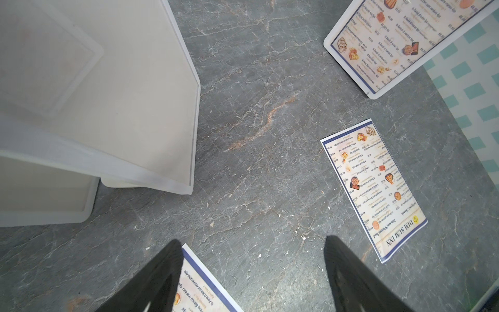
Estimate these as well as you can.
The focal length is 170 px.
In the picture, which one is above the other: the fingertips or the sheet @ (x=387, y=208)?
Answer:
The sheet @ (x=387, y=208)
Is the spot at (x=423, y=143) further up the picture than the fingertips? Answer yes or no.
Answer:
Yes
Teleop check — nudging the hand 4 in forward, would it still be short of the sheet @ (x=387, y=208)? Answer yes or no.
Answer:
Yes
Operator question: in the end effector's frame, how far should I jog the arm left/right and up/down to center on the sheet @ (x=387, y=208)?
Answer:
Right 24.4 cm, down 13.9 cm
